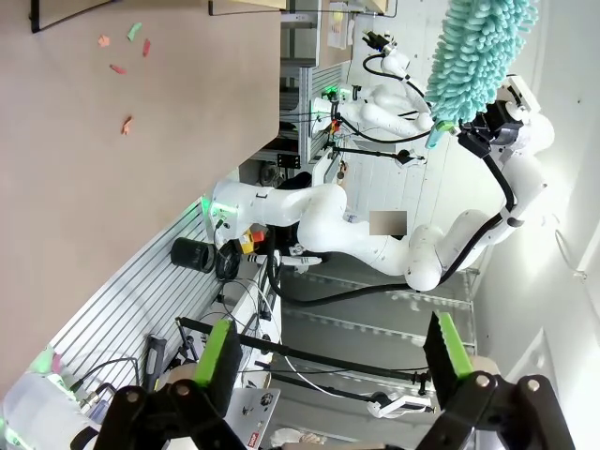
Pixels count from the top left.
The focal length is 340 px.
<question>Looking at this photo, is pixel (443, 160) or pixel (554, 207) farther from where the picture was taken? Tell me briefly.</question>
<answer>That's pixel (443, 160).</answer>
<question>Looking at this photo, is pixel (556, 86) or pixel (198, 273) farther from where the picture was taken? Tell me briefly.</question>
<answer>That's pixel (556, 86).</answer>
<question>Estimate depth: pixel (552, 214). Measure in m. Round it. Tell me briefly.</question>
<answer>Maybe 2.2 meters.</answer>
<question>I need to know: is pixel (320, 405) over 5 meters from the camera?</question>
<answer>no</answer>
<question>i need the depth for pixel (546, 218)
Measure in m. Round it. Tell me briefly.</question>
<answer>Approximately 2.3 meters.</answer>
